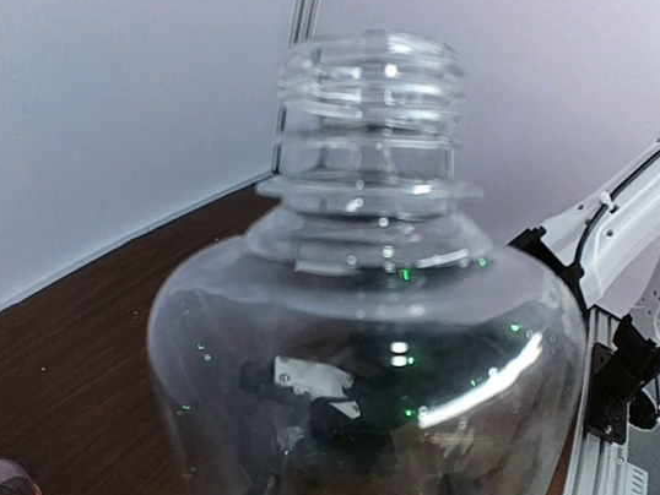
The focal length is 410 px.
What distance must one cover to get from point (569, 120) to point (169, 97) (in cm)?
64.0

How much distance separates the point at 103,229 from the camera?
58.9 cm

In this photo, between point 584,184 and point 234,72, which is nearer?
point 584,184

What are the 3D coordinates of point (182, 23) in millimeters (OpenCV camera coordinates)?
(-231, -346, 549)

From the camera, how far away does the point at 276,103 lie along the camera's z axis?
32.84 inches

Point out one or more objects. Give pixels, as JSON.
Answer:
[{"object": "opened bottle", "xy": [371, 333]}]

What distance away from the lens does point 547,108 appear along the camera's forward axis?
22.89 inches

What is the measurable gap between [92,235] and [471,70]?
2.197ft

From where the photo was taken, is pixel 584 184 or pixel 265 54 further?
pixel 265 54

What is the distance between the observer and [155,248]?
2.007 feet

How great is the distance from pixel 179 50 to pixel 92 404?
0.514 metres

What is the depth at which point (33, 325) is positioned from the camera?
1.434 feet

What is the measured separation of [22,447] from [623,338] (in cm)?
72.0

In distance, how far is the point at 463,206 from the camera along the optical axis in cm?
73.1

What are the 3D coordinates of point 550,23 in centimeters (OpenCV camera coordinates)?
(33.9, -36.0, 52.3)

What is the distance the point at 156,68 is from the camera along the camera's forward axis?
0.551m

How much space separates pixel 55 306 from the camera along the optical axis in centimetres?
47.0

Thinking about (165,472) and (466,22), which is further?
(466,22)
